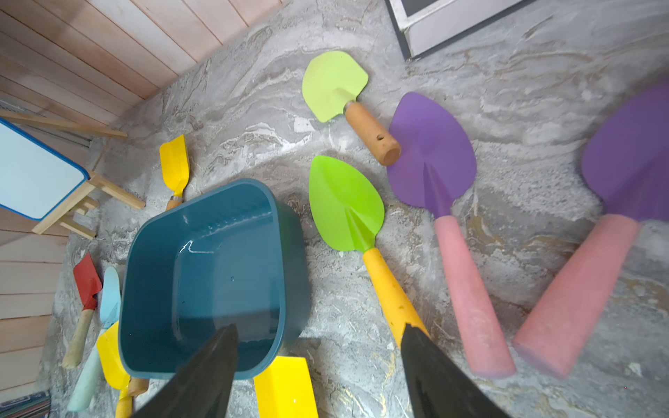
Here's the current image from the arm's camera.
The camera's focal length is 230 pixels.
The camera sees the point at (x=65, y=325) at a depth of 489 millimetres.
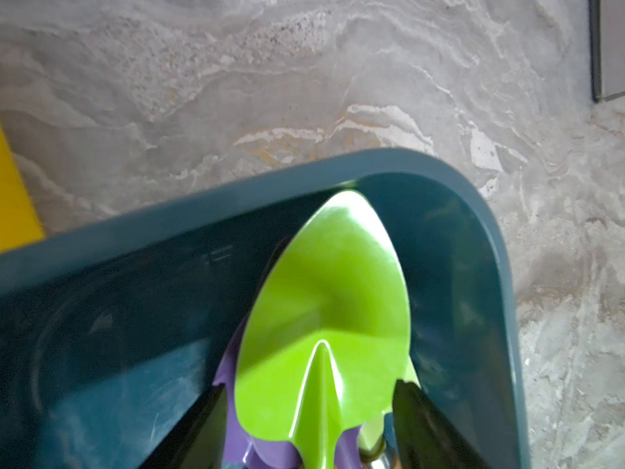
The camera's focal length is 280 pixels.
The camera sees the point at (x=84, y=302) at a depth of 95 millimetres.
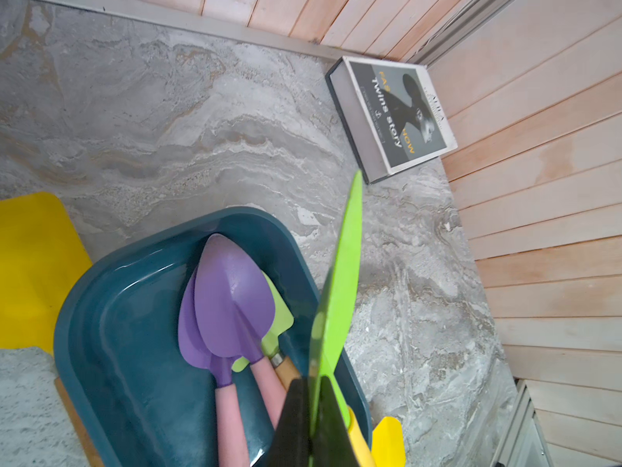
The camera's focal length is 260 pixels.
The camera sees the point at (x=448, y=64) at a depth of 577 millimetres.
